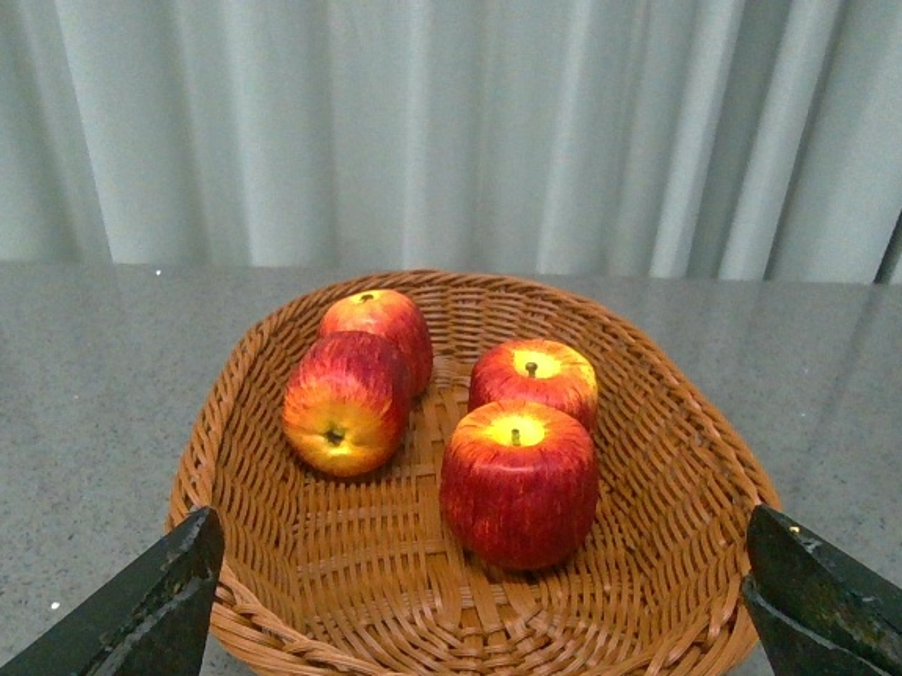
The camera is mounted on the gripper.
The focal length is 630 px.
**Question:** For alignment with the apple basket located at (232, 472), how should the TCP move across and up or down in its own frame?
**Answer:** Move 8.9 cm to the left and 9.9 cm down.

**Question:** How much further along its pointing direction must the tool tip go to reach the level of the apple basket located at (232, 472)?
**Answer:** It's 13.9 cm.

